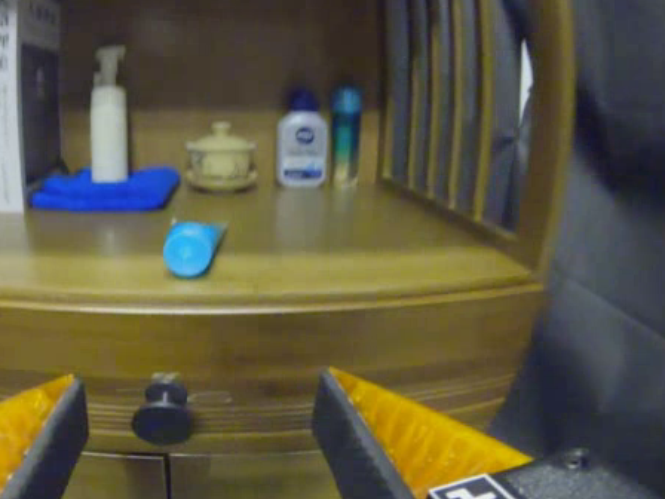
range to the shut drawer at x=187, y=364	274mm
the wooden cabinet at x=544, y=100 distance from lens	307mm
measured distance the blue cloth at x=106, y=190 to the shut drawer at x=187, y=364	255mm
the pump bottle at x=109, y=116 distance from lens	482mm
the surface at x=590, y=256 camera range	802mm
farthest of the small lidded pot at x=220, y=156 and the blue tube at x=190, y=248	the small lidded pot
